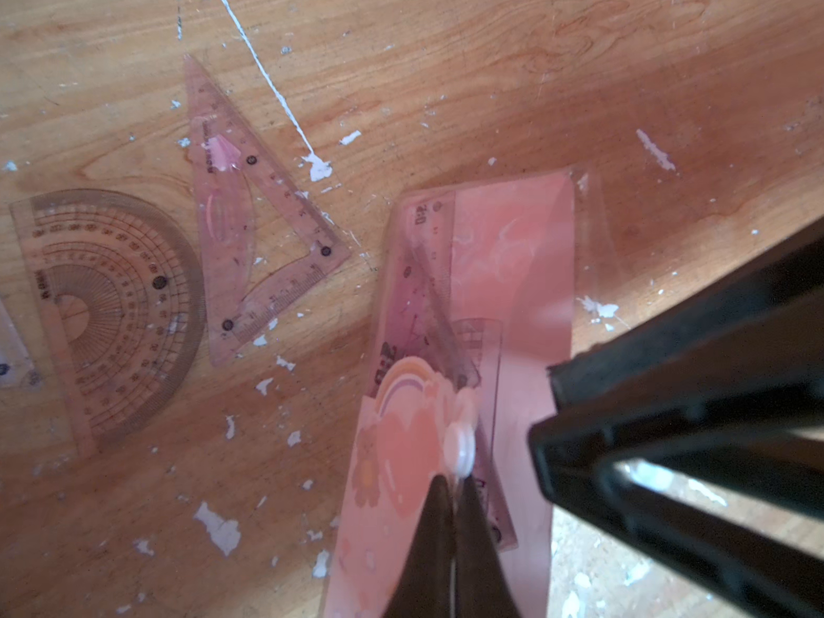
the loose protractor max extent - 9.1 centimeters
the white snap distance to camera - 9.8 centimeters
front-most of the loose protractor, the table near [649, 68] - the loose protractor
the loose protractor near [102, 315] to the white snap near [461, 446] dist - 14.8 centimeters
